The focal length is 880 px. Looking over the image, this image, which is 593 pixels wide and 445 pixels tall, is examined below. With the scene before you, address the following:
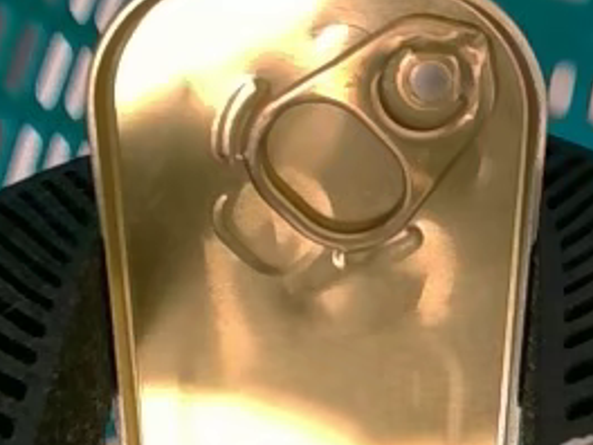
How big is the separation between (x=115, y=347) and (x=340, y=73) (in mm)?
45

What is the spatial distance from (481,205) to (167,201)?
0.038m

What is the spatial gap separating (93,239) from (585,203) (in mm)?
62

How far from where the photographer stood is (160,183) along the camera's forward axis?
0.109 m

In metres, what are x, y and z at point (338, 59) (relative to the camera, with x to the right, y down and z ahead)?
(0.005, -0.019, 0.100)

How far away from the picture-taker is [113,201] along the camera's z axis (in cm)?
11.0

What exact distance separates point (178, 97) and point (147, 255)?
2.1cm

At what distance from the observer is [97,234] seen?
112mm

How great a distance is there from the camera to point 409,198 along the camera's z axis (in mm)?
105

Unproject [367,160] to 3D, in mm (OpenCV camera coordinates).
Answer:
(9, -7, 104)

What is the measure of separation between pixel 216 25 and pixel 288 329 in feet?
0.128

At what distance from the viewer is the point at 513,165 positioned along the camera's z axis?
0.102 m

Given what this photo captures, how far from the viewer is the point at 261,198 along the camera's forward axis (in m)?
0.108

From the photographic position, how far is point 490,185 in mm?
103

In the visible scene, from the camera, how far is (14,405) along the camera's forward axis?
0.088 metres

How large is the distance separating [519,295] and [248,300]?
0.034 m

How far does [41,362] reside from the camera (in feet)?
0.305

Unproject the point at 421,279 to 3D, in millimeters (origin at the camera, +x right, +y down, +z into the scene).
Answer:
(16, 7, 109)
